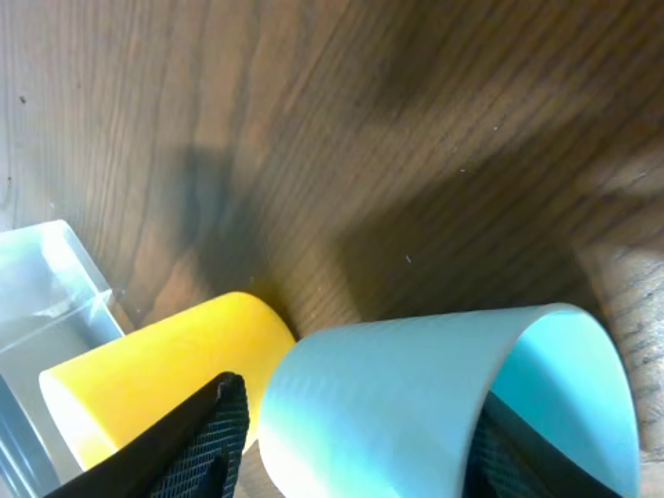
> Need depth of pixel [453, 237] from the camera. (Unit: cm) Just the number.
12.6
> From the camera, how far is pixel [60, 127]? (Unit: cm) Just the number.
26.9
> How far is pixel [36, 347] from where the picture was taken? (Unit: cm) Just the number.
28.1
